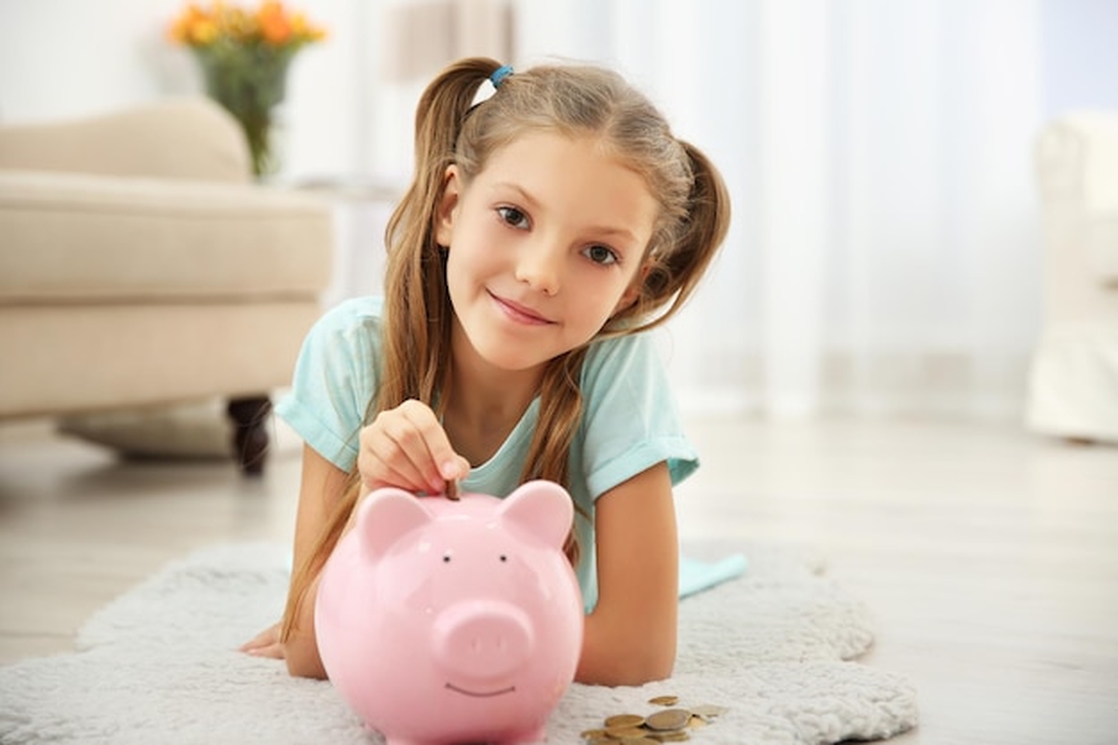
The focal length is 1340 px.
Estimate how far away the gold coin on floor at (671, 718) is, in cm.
95.1
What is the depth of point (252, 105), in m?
3.354
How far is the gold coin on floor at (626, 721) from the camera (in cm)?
95.5
